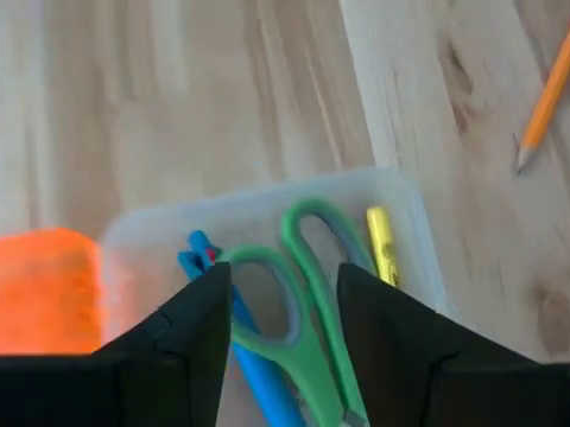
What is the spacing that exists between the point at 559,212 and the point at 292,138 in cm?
13.7

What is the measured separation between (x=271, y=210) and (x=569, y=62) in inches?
6.73

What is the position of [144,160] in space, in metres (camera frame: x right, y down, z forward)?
(-0.075, -0.028, 0.200)

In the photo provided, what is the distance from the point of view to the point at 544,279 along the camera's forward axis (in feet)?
0.634

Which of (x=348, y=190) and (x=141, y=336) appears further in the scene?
(x=348, y=190)

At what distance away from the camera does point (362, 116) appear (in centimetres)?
20.5

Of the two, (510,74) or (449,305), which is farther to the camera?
(510,74)

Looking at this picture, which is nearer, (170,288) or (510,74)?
(170,288)

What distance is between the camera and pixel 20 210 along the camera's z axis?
19.4 centimetres

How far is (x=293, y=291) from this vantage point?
6.82 inches

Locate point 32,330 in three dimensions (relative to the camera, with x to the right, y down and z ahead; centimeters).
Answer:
(-12.6, 5.8, 18.1)

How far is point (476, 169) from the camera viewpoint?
0.662 ft

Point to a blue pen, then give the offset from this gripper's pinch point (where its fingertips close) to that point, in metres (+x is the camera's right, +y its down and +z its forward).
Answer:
[252,355], offset (-0.016, 0.042, 0.056)

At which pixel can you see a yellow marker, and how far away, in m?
[379,242], 0.184 m

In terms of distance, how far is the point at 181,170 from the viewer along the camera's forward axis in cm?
19.9

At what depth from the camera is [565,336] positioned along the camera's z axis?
0.620 feet

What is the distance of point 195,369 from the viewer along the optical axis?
6.4 cm

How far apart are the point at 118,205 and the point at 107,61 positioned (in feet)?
0.275

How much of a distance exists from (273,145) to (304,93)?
3.3 cm
